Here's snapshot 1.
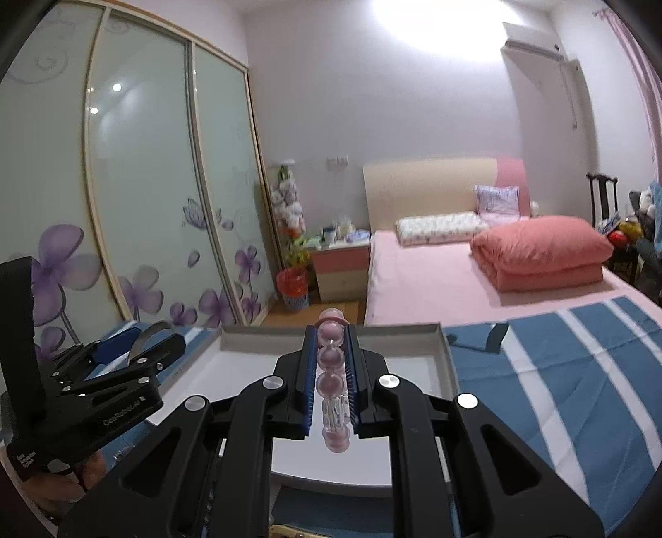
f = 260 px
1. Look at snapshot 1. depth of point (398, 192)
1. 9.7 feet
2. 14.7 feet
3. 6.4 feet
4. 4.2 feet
3. 6.4 feet
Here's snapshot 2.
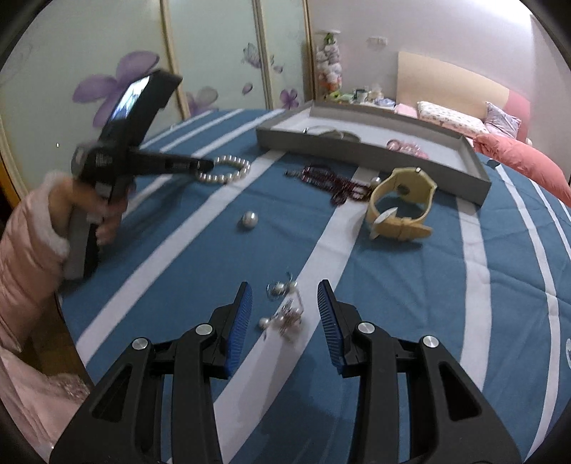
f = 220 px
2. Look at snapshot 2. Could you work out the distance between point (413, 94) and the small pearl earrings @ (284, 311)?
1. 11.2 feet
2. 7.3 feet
2. 7.3 feet
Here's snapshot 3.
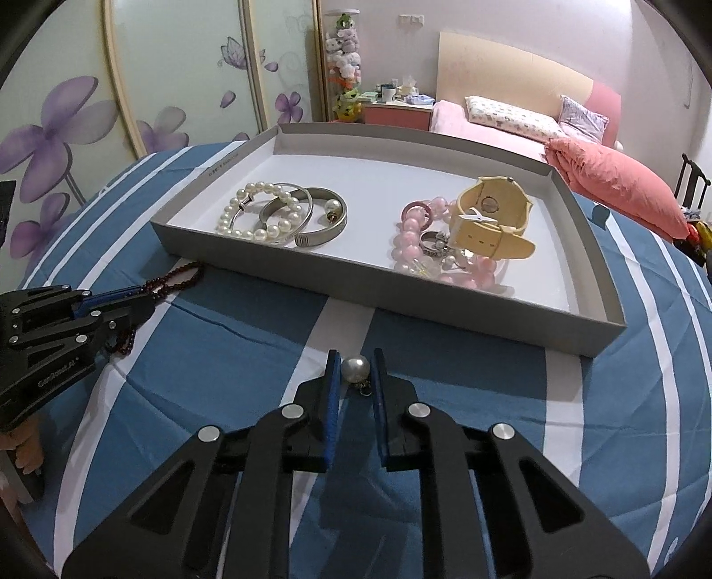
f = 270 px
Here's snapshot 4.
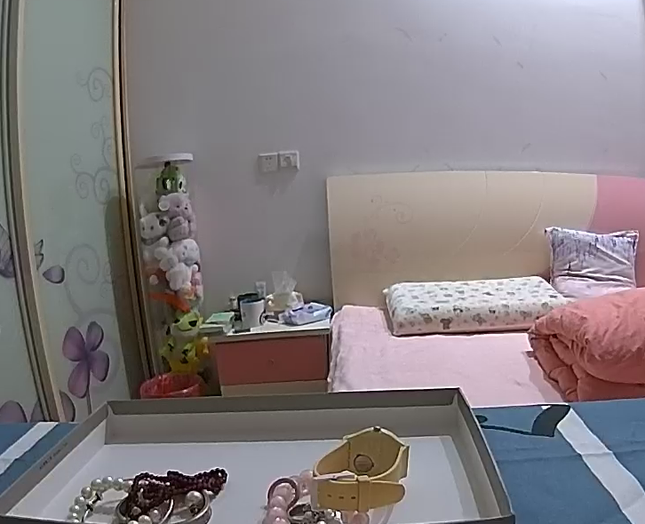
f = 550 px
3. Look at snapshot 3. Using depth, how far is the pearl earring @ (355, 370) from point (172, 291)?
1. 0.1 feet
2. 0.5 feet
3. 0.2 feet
2. 0.5 feet
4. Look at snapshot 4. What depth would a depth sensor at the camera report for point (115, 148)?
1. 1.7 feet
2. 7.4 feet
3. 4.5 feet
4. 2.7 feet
2. 7.4 feet
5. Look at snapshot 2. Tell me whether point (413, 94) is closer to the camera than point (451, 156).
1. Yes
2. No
2. No
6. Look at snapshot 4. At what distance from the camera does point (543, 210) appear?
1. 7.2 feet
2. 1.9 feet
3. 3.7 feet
1. 7.2 feet
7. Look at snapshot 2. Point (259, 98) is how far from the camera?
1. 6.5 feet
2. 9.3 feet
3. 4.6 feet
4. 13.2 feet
3. 4.6 feet
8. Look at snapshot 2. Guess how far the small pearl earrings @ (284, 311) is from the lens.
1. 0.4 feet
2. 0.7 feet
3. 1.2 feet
1. 0.4 feet
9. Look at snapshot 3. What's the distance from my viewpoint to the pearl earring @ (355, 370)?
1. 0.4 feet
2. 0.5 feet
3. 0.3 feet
1. 0.4 feet
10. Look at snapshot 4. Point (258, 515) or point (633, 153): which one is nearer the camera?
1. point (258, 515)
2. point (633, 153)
1. point (258, 515)
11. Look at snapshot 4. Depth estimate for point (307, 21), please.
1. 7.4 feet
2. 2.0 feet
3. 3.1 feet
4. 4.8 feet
1. 7.4 feet
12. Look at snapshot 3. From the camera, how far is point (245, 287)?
0.5 feet
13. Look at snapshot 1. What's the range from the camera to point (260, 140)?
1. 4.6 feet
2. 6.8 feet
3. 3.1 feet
2. 6.8 feet
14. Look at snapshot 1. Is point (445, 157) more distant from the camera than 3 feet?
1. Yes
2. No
1. Yes
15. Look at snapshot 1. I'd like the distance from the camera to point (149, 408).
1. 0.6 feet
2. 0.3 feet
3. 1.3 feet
2. 0.3 feet
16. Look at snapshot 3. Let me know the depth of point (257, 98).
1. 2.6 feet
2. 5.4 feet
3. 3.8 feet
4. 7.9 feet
3. 3.8 feet
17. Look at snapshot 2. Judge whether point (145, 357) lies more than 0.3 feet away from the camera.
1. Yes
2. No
2. No
